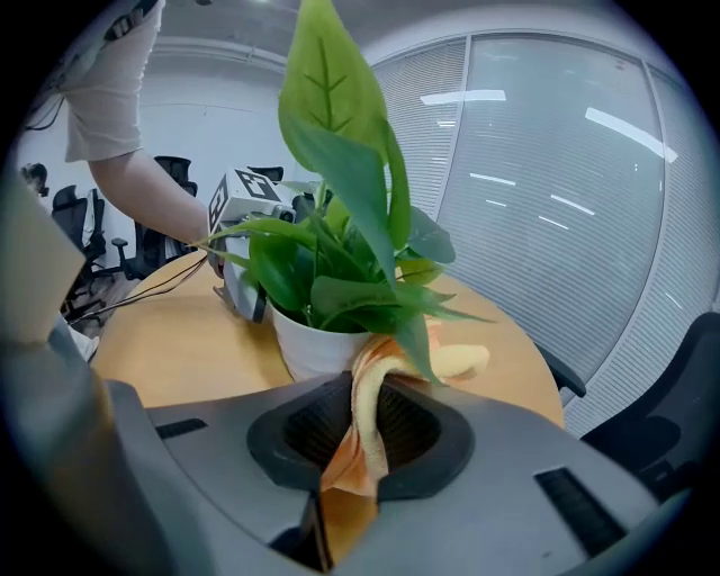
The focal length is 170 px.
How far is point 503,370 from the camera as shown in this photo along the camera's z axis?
0.23 m

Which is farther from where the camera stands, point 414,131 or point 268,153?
point 268,153

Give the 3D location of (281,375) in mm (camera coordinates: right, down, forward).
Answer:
(-90, 99, 167)

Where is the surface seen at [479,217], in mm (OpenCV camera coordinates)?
(560, -329, 691)

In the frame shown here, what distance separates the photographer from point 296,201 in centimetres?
126.4

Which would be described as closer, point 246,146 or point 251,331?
point 251,331

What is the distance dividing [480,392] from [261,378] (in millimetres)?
283

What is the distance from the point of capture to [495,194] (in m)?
0.62

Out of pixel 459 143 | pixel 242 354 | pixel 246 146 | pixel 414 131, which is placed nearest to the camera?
pixel 242 354

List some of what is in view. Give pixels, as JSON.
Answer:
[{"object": "orange cloth", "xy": [367, 440]}, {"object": "white flower pot", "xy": [308, 342]}]

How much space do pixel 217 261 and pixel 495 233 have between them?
3.092ft

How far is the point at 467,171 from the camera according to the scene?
0.68 m

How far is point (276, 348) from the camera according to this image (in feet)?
0.65

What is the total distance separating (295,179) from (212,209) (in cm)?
241.5

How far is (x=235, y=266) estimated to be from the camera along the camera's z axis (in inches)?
4.64

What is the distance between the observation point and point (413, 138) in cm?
83.7

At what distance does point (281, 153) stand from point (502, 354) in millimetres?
2896

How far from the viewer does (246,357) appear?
0.573ft
